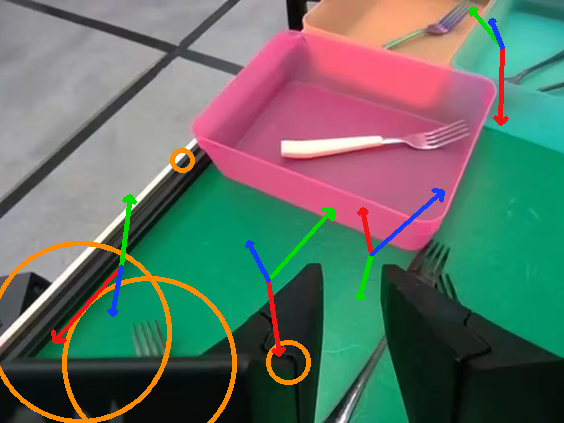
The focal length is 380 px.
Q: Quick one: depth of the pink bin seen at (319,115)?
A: 45.4 cm.
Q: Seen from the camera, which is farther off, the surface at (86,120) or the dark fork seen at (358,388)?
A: The surface at (86,120).
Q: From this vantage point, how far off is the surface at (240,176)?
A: 40.2 cm.
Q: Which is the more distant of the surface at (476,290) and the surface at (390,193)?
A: The surface at (390,193).
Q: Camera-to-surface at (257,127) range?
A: 45.5 cm.
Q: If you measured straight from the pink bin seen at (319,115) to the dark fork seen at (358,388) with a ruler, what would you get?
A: 30.2 cm.
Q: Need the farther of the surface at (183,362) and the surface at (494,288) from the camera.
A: The surface at (494,288).
